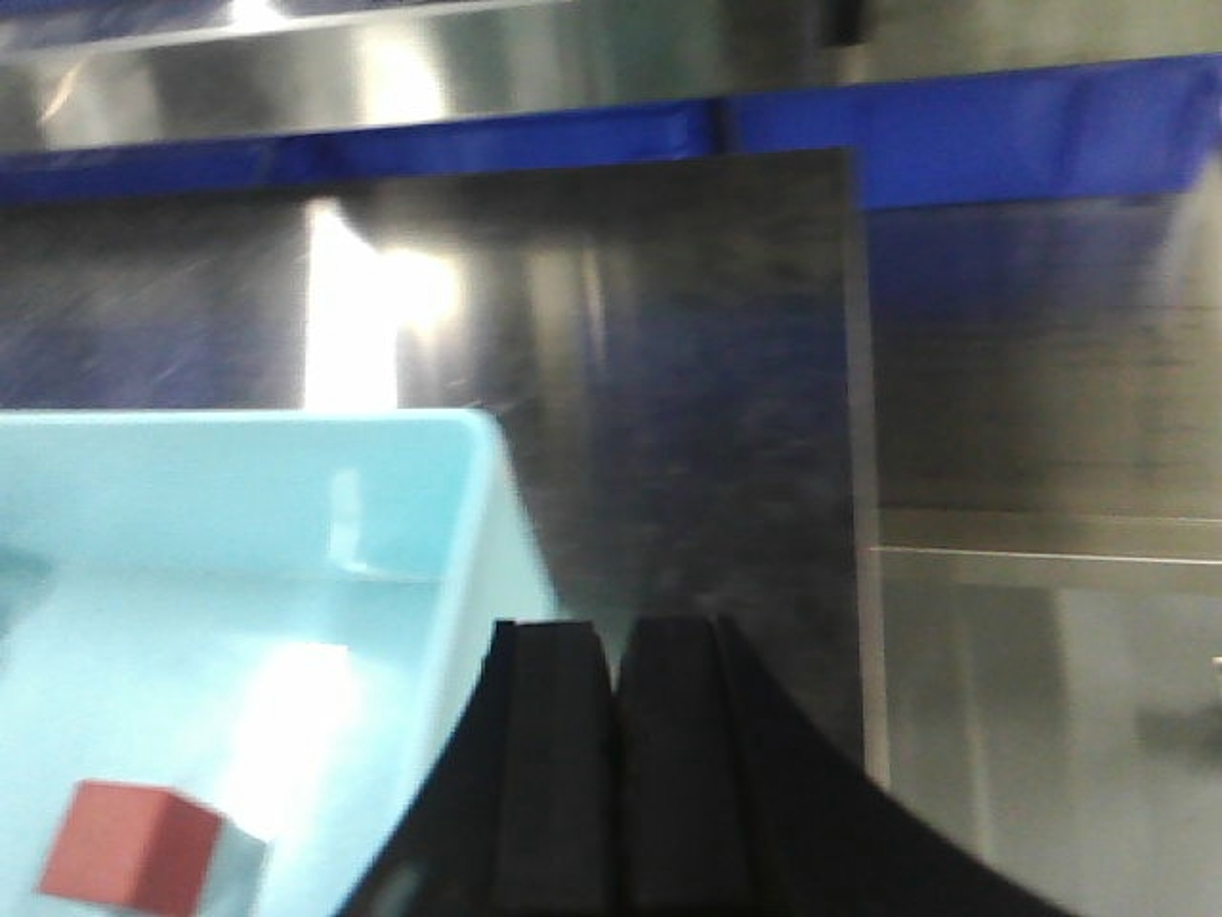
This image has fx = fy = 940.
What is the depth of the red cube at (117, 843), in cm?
28.3
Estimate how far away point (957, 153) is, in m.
0.908
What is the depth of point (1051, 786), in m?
1.002
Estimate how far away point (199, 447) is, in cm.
31.6
